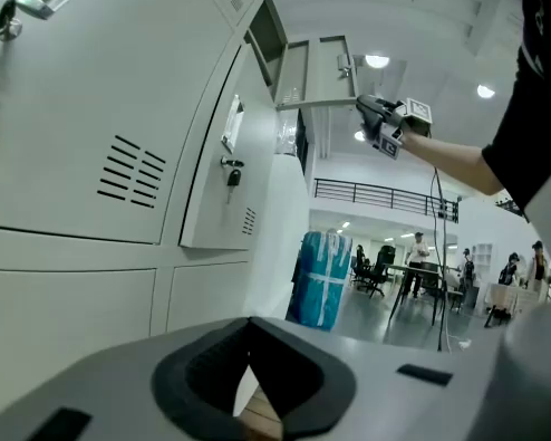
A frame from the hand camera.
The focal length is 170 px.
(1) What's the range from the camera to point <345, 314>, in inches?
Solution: roughly 79.4 in
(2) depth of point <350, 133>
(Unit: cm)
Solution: roughly 512.6 cm
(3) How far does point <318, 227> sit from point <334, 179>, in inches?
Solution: roughly 70.2 in
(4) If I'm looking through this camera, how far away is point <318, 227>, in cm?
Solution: roughly 595.5 cm
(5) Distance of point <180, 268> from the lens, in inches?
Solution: roughly 8.3 in
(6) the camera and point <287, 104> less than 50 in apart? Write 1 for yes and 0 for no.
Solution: 1
